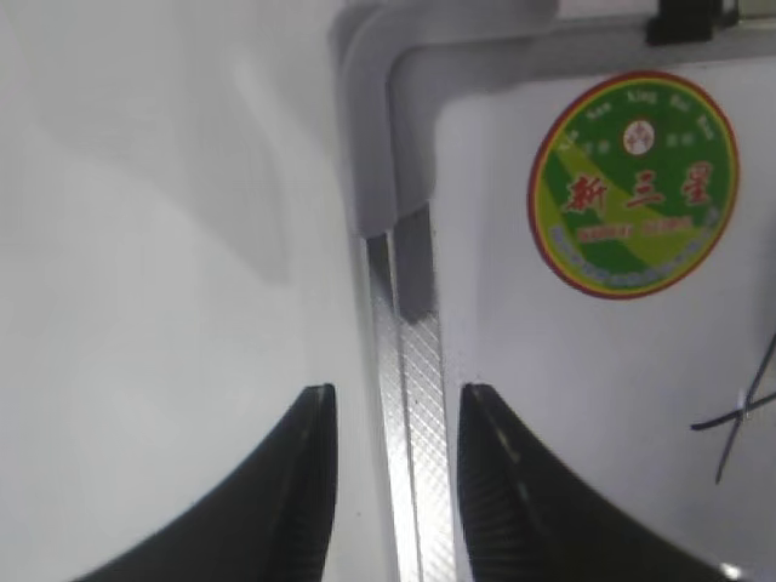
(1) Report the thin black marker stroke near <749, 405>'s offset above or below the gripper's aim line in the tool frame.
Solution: down: 2.3cm
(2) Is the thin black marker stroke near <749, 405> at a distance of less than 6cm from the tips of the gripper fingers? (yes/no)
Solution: no
